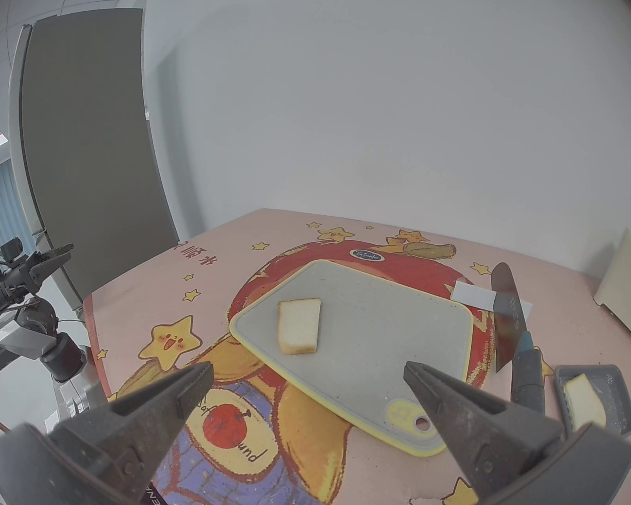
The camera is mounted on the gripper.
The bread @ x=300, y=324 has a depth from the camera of 8.6 inches.
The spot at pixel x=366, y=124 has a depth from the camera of 17.0 inches.
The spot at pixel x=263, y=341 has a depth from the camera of 8.3 inches.
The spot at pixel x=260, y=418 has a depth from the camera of 5.4 inches.
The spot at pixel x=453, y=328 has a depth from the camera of 8.0 inches.
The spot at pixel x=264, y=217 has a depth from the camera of 24.3 inches.
